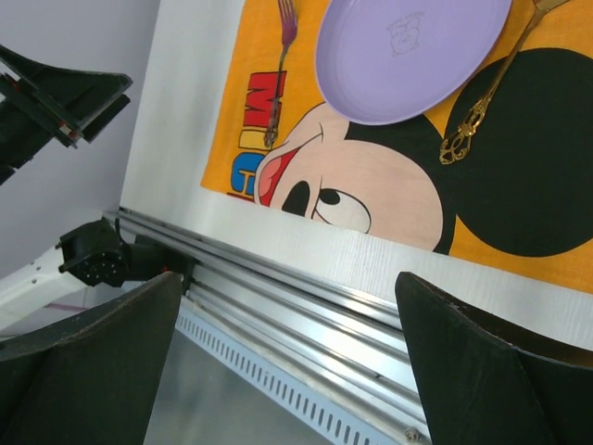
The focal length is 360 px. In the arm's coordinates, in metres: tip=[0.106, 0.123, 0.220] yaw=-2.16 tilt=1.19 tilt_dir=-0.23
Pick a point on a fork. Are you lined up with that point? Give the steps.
Fork: at (289, 20)
Spot straight below the gripper: (456, 283)
Offset right in the image ≈ -0.185 m
Offset up in the image ≈ 0.348 m
Image right, in the arm's axes = (cos(yaw), sin(yaw)) = (cos(-2.16), sin(-2.16)) = (-0.556, -0.831)
Image up, in the arm's axes = (-sin(yaw), cos(yaw)) = (0.831, -0.556)
Move = offset right × image right + offset up × image up = -0.185 × (-0.556, -0.831) + 0.348 × (0.831, -0.556) = (0.392, -0.040) m
New position = tip + move = (0.106, 0.123) + (0.392, -0.040) = (0.498, 0.083) m
Length of the move = √(0.392² + (-0.040)²) = 0.394 m
Lined up (within 0.02 m)? 0.394 ≥ 0.02, so no
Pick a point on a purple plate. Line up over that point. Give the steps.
Purple plate: at (392, 57)
Spot straight below the gripper: (456, 283)
Offset right in the image ≈ -0.043 m
Offset up in the image ≈ 0.228 m
Image right, in the arm's axes = (cos(yaw), sin(yaw)) = (cos(-2.16), sin(-2.16)) = (-0.556, -0.831)
Image up, in the arm's axes = (-sin(yaw), cos(yaw)) = (0.831, -0.556)
Move = offset right × image right + offset up × image up = -0.043 × (-0.556, -0.831) + 0.228 × (0.831, -0.556) = (0.213, -0.091) m
New position = tip + move = (0.106, 0.123) + (0.213, -0.091) = (0.319, 0.032) m
Length of the move = √(0.213² + (-0.091)²) = 0.232 m
Lined up to begin with (within 0.02 m)? 0.232 ≥ 0.02, so no
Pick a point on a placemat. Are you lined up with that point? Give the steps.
Placemat: at (510, 209)
Spot straight below the gripper: (456, 283)
Offset right in the image ≈ 0.045 m
Offset up in the image ≈ 0.058 m
Image right, in the arm's axes = (cos(yaw), sin(yaw)) = (cos(-2.16), sin(-2.16)) = (-0.556, -0.831)
Image up, in the arm's axes = (-sin(yaw), cos(yaw)) = (0.831, -0.556)
Move = offset right × image right + offset up × image up = 0.045 × (-0.556, -0.831) + 0.058 × (0.831, -0.556) = (0.023, -0.070) m
New position = tip + move = (0.106, 0.123) + (0.023, -0.070) = (0.129, 0.053) m
Length of the move = √(0.023² + (-0.070)²) = 0.074 m
Lined up (within 0.02 m)? 0.074 ≥ 0.02, so no
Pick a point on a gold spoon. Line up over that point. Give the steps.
Gold spoon: at (456, 147)
Spot straight below the gripper: (456, 283)
Offset right in the image ≈ 0.010 m
Offset up in the image ≈ 0.118 m
Image right, in the arm's axes = (cos(yaw), sin(yaw)) = (cos(-2.16), sin(-2.16)) = (-0.556, -0.831)
Image up, in the arm's axes = (-sin(yaw), cos(yaw)) = (0.831, -0.556)
Move = offset right × image right + offset up × image up = 0.010 × (-0.556, -0.831) + 0.118 × (0.831, -0.556) = (0.092, -0.074) m
New position = tip + move = (0.106, 0.123) + (0.092, -0.074) = (0.198, 0.049) m
Length of the move = √(0.092² + (-0.074)²) = 0.118 m
Lined up to begin with (within 0.02 m)? 0.118 ≥ 0.02, so no
